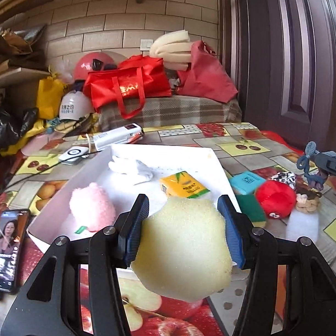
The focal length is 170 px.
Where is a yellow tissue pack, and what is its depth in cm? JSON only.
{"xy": [183, 187], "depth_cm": 26.0}
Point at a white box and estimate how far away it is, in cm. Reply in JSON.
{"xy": [141, 152], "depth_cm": 39.9}
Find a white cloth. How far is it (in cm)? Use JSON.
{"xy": [129, 167], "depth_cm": 30.9}
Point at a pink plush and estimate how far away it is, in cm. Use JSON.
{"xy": [91, 211], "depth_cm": 18.1}
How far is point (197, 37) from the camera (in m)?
0.997
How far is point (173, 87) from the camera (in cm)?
93.9
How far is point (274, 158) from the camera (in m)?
0.450
